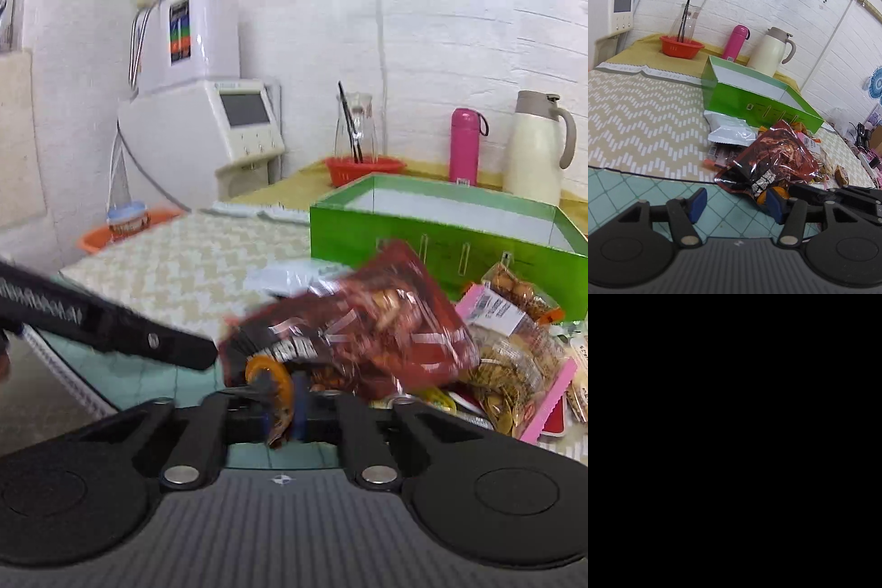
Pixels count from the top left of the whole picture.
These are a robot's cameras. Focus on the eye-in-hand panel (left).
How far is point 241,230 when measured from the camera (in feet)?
1.519

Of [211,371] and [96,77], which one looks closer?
[211,371]

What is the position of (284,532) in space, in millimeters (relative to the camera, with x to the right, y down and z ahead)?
(-1, 36, 42)

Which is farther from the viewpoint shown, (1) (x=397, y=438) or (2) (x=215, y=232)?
(2) (x=215, y=232)

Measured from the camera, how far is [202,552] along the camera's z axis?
37mm

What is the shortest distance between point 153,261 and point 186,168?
0.479m

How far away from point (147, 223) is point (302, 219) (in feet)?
1.495

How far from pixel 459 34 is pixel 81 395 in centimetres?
87.8

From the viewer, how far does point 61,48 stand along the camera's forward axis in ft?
2.026

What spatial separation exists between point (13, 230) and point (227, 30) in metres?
0.796

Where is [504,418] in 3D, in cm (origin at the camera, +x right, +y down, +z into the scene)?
(10.9, 6.4, 14.1)

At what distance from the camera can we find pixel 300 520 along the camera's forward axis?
0.044 metres

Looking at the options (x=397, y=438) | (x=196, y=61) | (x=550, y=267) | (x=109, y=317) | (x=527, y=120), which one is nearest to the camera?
(x=397, y=438)

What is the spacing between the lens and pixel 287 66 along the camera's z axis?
0.751 metres

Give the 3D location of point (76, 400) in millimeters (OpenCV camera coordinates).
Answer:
(-148, 73, 188)

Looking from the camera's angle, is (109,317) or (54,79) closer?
(109,317)

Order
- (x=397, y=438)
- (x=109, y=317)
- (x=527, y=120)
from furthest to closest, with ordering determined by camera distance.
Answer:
1. (x=527, y=120)
2. (x=109, y=317)
3. (x=397, y=438)

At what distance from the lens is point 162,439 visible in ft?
0.228

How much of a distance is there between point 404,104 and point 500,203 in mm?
421

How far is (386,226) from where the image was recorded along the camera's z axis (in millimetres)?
279

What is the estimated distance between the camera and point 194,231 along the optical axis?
1.569ft

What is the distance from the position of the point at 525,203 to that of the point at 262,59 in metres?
0.776

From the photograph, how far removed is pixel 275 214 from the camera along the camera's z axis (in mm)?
528
